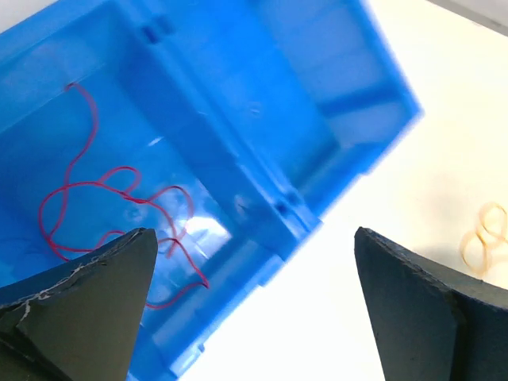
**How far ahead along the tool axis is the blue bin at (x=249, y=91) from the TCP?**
0.209 m

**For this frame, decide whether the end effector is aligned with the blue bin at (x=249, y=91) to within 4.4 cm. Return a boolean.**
False

